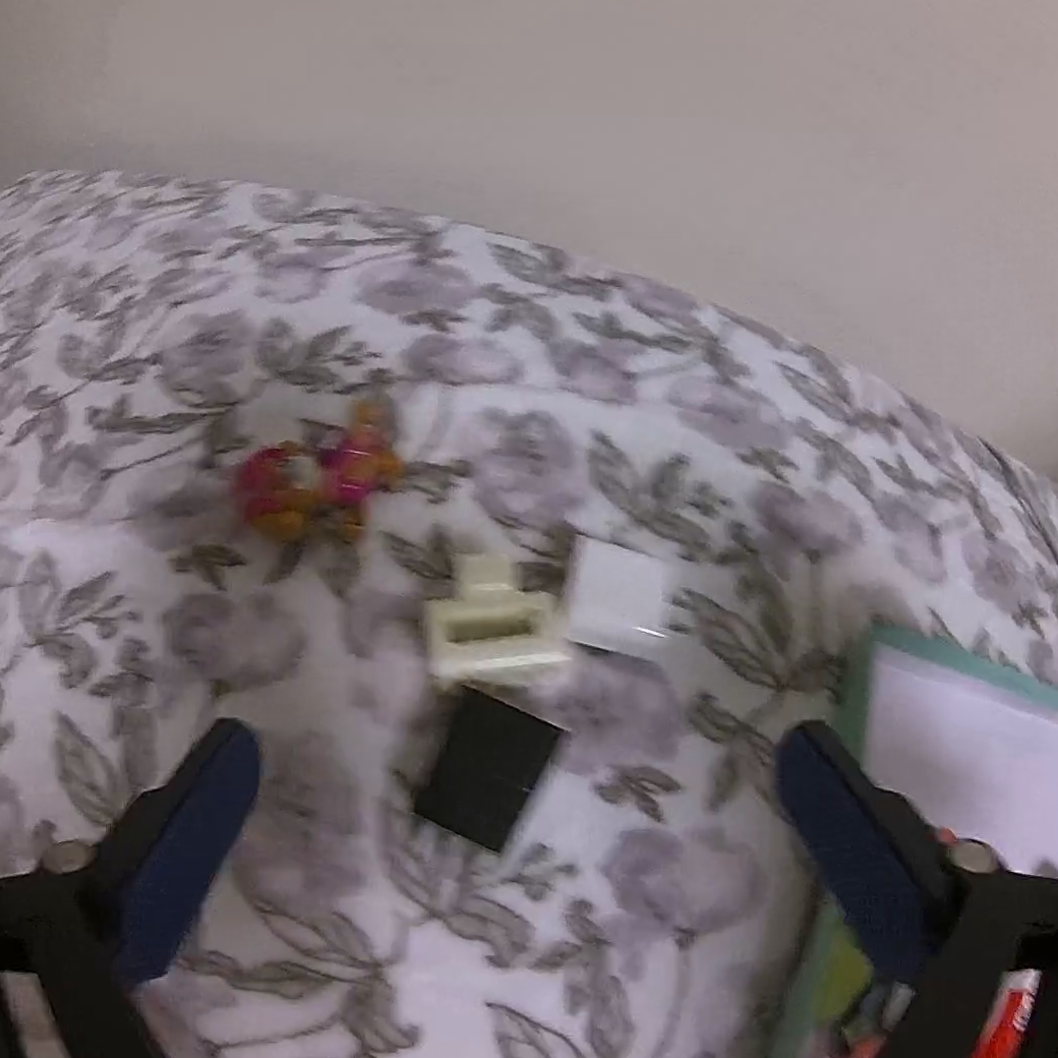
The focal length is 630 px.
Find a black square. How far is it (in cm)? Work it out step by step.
Location: (497, 750)
Edges: (442, 749), (531, 792)
Apparent size = √((531 - 442)² + (792 - 749)²) = 99 px
True size ≈ 3.4 cm
Distance = focal length × true size / apparent size = 630 × 3.4 / 99 = 21.6 cm
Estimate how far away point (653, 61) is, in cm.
29.8
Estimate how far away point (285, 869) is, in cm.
20.1
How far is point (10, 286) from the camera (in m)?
0.356
